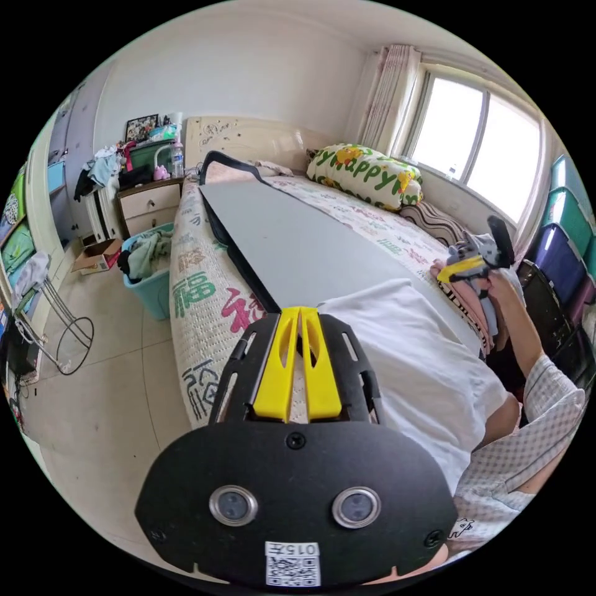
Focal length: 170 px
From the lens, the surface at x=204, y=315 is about 0.292m away.
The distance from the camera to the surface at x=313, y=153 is 1.649m.
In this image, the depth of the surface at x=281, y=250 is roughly 0.455m.
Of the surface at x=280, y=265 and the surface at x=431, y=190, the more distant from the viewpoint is the surface at x=431, y=190.
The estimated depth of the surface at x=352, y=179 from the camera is 1.357m.
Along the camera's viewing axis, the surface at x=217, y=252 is 0.441m out.
